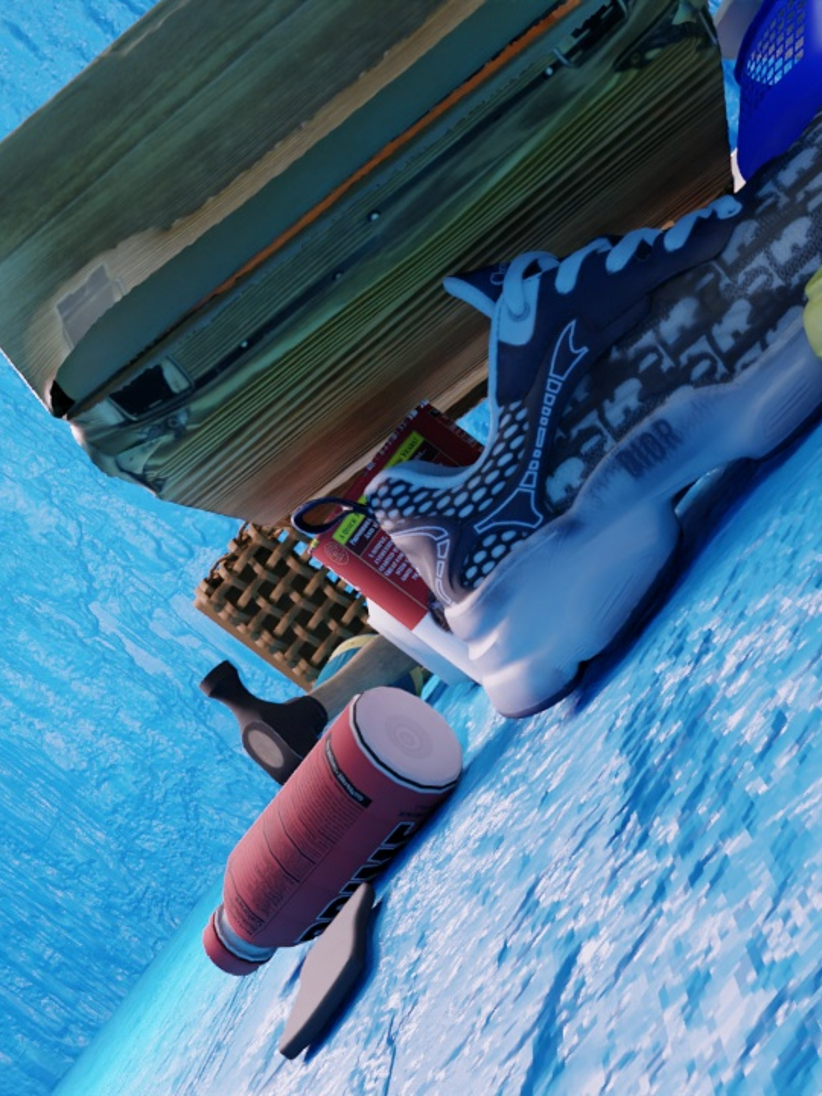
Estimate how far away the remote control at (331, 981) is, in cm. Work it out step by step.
Edge pixels: (372, 888), (287, 1058)
True size across the view ≈ 7.5 cm
Size in the image = √((372 − 287)² + (1058 − 888)²) = 190 px
Focal length ≈ 1400 px
Distance = focal length × true size / size in the image = 1400 × 7.5 / 190 = 55.3 cm
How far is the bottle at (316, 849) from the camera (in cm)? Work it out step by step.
Edge pixels: (434, 710), (213, 964)
True size across the view ≈ 16.3 cm
Size in the image = √((434 − 213)² + (964 − 710)²) = 337 px
Distance = focal length × true size / size in the image = 1400 × 16.3 / 337 = 67.7 cm
